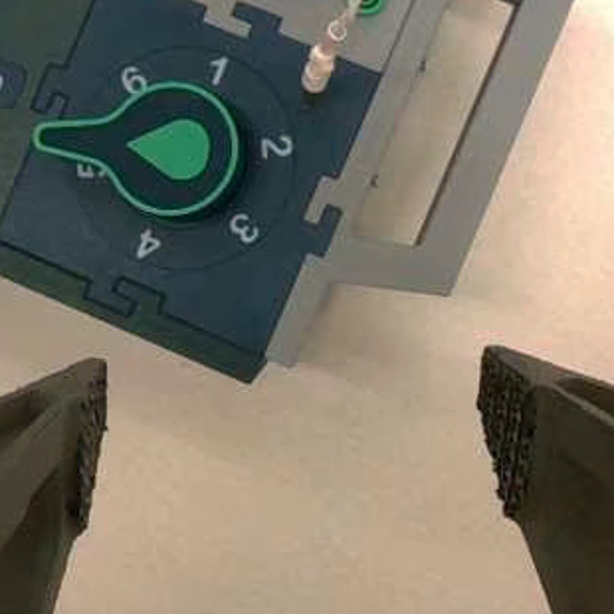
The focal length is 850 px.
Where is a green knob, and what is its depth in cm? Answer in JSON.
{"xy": [175, 151], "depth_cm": 26.1}
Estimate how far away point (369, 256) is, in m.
0.28
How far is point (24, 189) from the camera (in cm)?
28.8
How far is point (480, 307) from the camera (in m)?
0.35
